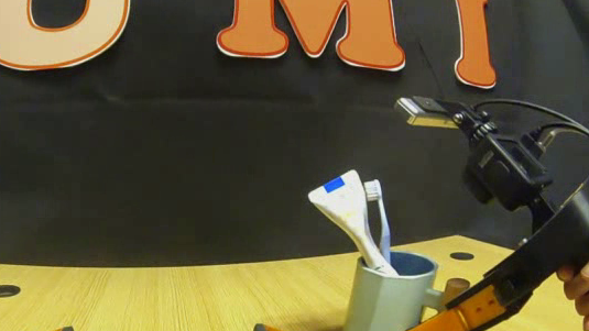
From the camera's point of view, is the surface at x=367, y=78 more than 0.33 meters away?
Yes
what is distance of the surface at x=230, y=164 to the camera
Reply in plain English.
Close to 0.582 meters.
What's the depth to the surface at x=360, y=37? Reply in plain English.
Its depth is about 0.624 meters.
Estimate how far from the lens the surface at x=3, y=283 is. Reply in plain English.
It's roughly 0.395 meters from the lens.
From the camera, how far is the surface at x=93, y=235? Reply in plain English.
Estimated at 0.516 meters.
